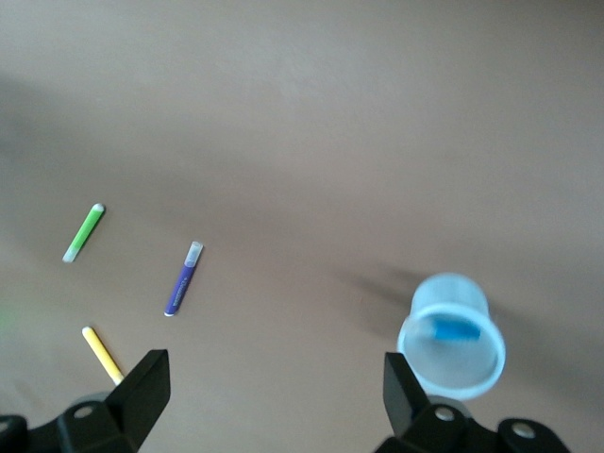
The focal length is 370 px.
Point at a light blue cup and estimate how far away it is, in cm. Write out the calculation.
Pixel: (451, 344)
Opposite edges: (424, 280), (472, 397)
Size in the image = sqrt((472 - 424)^2 + (397 - 280)^2) = 126 px
Real size ≈ 12.7 cm
Depth = focal length * real size / size in the image = 370 * 12.7 / 126 = 37.3 cm
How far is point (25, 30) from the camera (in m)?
0.559
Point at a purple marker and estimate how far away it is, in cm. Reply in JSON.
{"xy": [193, 254], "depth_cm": 51.4}
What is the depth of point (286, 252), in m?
0.471
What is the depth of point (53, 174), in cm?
59.7
